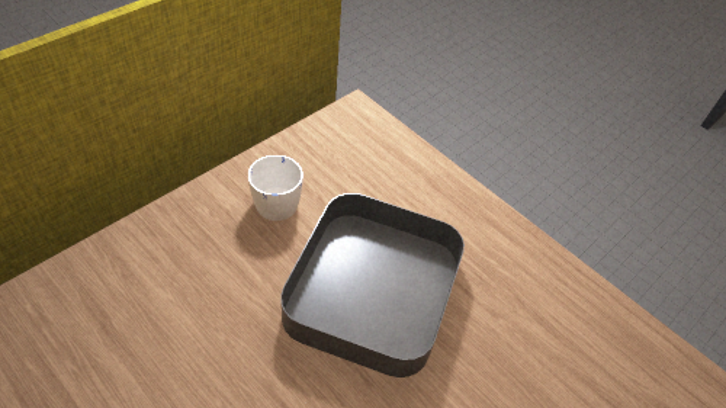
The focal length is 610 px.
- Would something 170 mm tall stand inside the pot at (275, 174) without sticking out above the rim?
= no
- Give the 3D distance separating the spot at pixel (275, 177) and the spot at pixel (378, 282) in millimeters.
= 300
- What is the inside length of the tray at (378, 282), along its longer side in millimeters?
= 294
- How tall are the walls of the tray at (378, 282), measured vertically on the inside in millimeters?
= 66
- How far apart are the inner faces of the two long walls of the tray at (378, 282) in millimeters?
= 263
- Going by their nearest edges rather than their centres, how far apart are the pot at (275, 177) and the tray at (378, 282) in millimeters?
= 61
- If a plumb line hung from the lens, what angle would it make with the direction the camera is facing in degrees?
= 40
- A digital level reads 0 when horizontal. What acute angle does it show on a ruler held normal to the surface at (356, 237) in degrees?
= 90
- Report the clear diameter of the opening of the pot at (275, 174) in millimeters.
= 95
